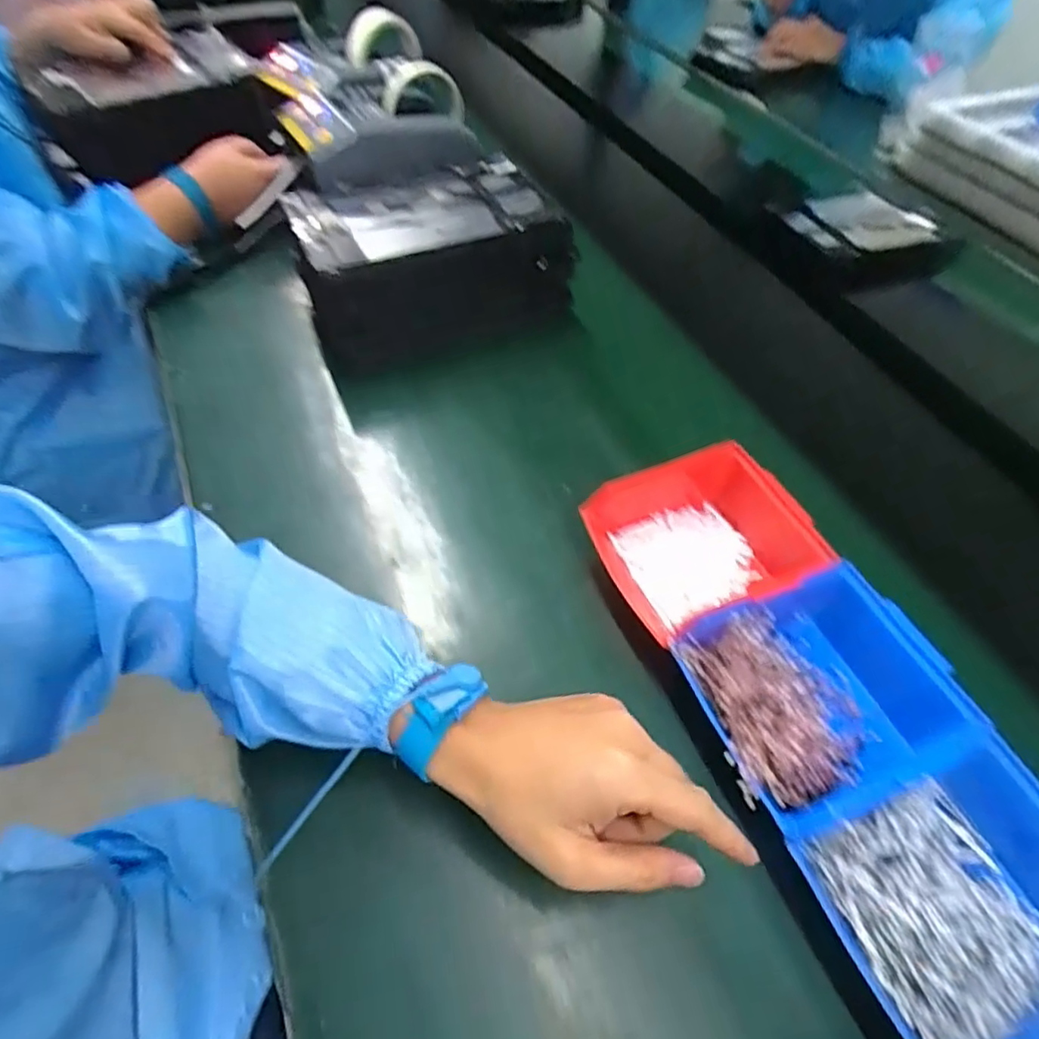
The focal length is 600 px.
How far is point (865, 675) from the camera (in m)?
0.343
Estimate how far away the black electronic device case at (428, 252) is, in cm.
61.3
